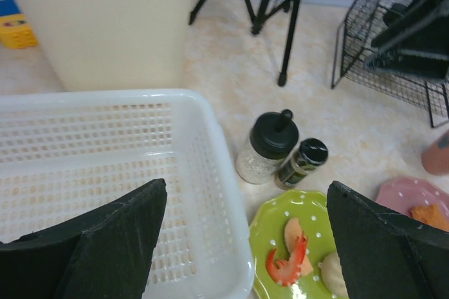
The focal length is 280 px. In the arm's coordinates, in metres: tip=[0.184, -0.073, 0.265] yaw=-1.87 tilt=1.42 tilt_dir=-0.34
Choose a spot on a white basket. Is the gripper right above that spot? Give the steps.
White basket: pixel (65, 148)
Where the gripper would land: (200, 263)
Gap right in the picture ≈ -0.189 m
Gap up in the picture ≈ 0.130 m
Picture right, in the arm's axes = (cos(yaw), sin(yaw)) = (cos(-1.87), sin(-1.87)) = (-0.295, -0.956)
Picture up, in the arm's axes = (-sin(yaw), cos(yaw)) = (0.956, -0.295)
Move = gap right × picture right + gap up × picture up = -0.189 × (-0.295, -0.956) + 0.130 × (0.956, -0.295) = (0.180, 0.142) m
New position = tip + move = (0.184, -0.073) + (0.180, 0.142) = (0.364, 0.069) m
Distance to move = √(0.180² + 0.142²) = 0.229 m
Lined up (within 0.02 m)? 0.229 ≥ 0.02, so no
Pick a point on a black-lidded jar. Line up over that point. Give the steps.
Black-lidded jar: pixel (272, 139)
Where the gripper would land: (200, 263)
Gap right in the picture ≈ 0.070 m
Gap up in the picture ≈ 0.135 m
Picture right, in the arm's axes = (cos(yaw), sin(yaw)) = (cos(-1.87), sin(-1.87)) = (-0.295, -0.956)
Picture up, in the arm's axes = (-sin(yaw), cos(yaw)) = (0.956, -0.295)
Move = gap right × picture right + gap up × picture up = 0.070 × (-0.295, -0.956) + 0.135 × (0.956, -0.295) = (0.108, -0.107) m
New position = tip + move = (0.184, -0.073) + (0.108, -0.107) = (0.292, -0.180) m
Distance to move = √(0.108² + (-0.107)²) = 0.152 m
Lined up before moving (within 0.02 m)? 0.152 ≥ 0.02, so no
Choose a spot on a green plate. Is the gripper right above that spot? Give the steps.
Green plate: pixel (300, 204)
Where the gripper would land: (200, 263)
Gap right in the picture ≈ 0.148 m
Gap up in the picture ≈ 0.092 m
Picture right, in the arm's axes = (cos(yaw), sin(yaw)) = (cos(-1.87), sin(-1.87)) = (-0.295, -0.956)
Picture up, in the arm's axes = (-sin(yaw), cos(yaw)) = (0.956, -0.295)
Move = gap right × picture right + gap up × picture up = 0.148 × (-0.295, -0.956) + 0.092 × (0.956, -0.295) = (0.044, -0.169) m
New position = tip + move = (0.184, -0.073) + (0.044, -0.169) = (0.228, -0.242) m
Distance to move = √(0.044² + (-0.169)²) = 0.175 m
Lined up (within 0.02 m)? 0.175 ≥ 0.02, so no
